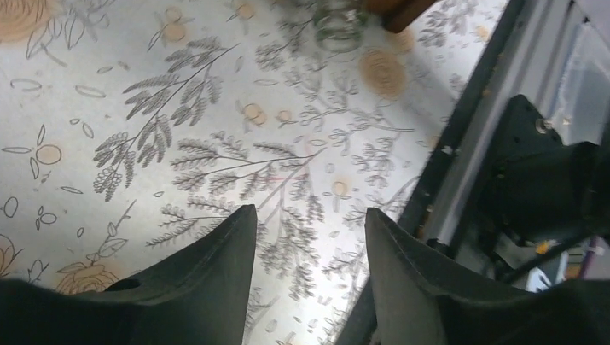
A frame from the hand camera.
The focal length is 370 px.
| range to the spot at (300,127) | 224 millimeters. |
| depth reading for the spot at (419,84) | 278 millimeters. |
| true distance the spot at (300,127) to the spot at (333,182) | 39 millimeters. |
| closer: the spot at (466,242) or the spot at (242,165) | The spot at (242,165). |
